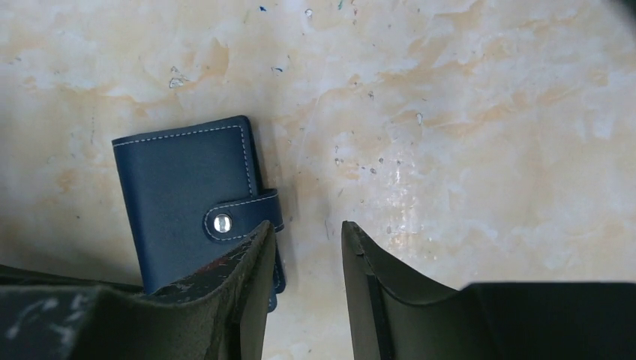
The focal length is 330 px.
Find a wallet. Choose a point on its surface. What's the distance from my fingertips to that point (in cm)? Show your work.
Where the fingertips would meet: at (309, 227), depth ≈ 14.9 cm
Wallet: at (199, 202), depth ≈ 17.0 cm
Ahead = object depth - fingertip depth = 17.0 - 14.9 = 2.1 cm
Right of the fingertips ≈ -5.8 cm
Down from the fingertips ≈ -1.0 cm
Straight-line distance = √(ahead² + right² + down²) = √(2.1² + (-5.8)² + (-1.0)²) = 6.2 cm
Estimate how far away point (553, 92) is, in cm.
18.2
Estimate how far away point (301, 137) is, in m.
0.185
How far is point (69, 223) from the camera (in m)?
0.189
